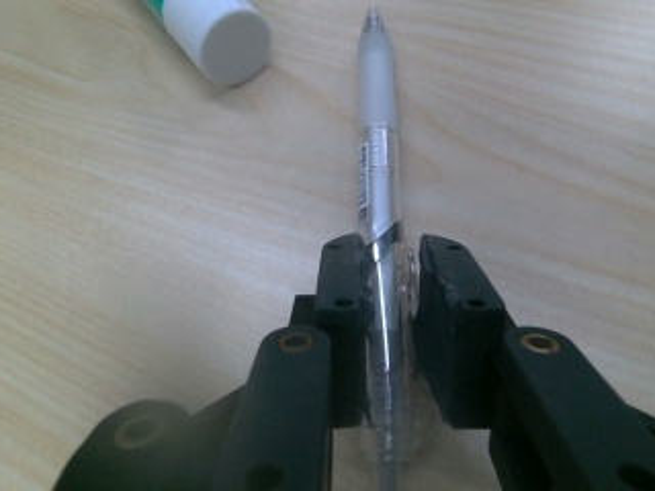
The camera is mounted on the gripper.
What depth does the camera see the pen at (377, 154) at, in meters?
0.120 m
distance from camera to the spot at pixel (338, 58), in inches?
6.0 in
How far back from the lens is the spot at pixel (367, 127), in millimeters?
129 mm
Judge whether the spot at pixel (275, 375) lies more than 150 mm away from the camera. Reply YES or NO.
NO
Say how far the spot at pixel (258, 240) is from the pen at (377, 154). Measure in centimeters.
4.1 cm
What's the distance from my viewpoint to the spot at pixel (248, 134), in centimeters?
14.3 cm
